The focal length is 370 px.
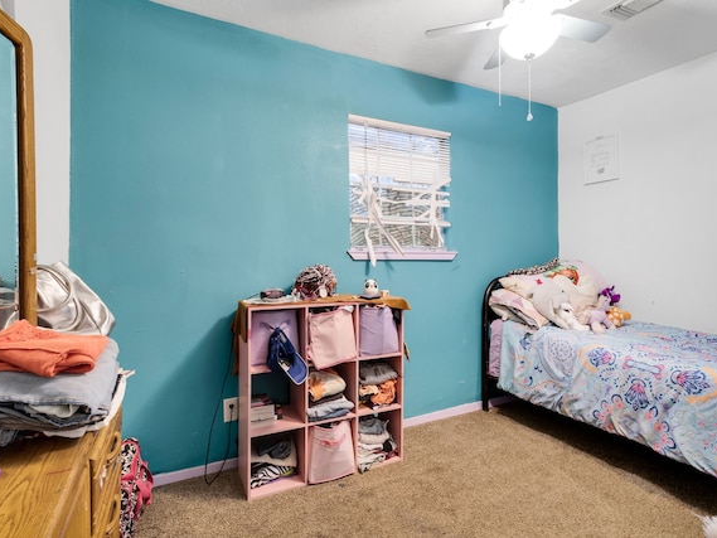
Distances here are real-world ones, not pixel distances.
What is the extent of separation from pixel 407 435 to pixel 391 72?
2.38 metres

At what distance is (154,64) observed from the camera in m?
1.84

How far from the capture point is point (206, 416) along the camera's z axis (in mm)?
1969

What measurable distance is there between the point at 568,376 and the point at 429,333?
2.86ft

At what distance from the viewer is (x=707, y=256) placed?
243 cm

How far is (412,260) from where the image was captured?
255cm

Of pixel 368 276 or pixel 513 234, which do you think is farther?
pixel 513 234

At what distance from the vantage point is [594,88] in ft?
9.40

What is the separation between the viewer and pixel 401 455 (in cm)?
211

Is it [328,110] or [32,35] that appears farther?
[328,110]

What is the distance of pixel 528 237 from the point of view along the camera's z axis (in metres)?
3.08

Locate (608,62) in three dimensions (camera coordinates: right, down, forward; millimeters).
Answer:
(1638, -1358, 2473)

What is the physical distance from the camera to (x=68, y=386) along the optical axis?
74 centimetres

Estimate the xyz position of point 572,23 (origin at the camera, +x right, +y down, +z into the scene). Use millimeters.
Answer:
(928, -1065, 1628)

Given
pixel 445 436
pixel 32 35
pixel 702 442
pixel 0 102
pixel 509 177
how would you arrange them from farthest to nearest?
pixel 509 177 > pixel 445 436 > pixel 702 442 > pixel 32 35 > pixel 0 102

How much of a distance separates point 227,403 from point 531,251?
2.55 meters

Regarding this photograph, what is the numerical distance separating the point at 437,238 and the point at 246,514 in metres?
1.98

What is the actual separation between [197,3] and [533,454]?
3.03 m

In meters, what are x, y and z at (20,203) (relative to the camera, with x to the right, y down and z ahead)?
(-1.04, -0.20, 1.12)

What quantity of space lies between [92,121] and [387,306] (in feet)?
5.62

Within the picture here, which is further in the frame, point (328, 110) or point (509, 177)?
point (509, 177)

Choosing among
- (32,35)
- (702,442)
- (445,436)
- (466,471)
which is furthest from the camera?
(445,436)

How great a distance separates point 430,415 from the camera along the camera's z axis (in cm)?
264
